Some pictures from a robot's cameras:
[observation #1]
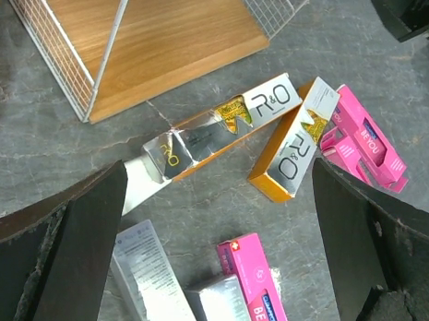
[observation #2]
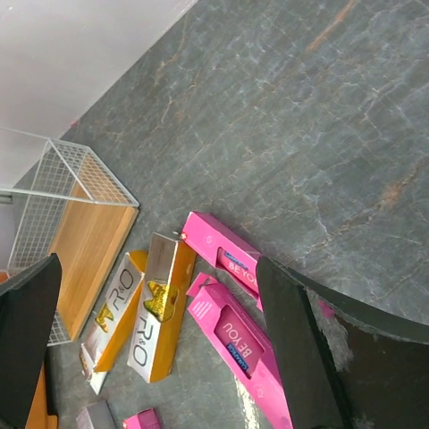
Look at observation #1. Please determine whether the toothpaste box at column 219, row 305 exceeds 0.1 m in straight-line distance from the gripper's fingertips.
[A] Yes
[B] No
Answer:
A
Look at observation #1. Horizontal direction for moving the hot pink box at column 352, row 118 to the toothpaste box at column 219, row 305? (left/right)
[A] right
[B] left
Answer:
B
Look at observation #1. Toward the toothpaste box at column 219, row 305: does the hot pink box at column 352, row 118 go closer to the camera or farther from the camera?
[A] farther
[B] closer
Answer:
B
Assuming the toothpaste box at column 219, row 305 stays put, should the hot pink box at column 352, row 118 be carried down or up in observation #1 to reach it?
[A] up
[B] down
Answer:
B
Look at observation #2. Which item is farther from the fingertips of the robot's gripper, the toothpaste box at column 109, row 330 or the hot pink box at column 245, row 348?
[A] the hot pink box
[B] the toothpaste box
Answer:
B
